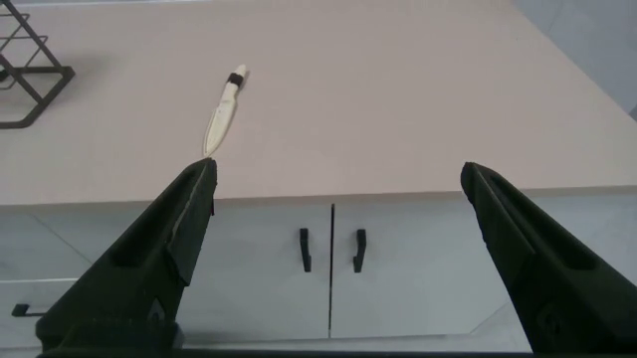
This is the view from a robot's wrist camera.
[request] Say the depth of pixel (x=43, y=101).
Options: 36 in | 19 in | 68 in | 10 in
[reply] 19 in
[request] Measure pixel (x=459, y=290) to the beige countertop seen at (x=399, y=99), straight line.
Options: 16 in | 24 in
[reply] 16 in
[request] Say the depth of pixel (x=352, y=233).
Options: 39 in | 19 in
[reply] 19 in
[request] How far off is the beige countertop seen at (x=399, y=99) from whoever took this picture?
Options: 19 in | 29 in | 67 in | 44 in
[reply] 19 in
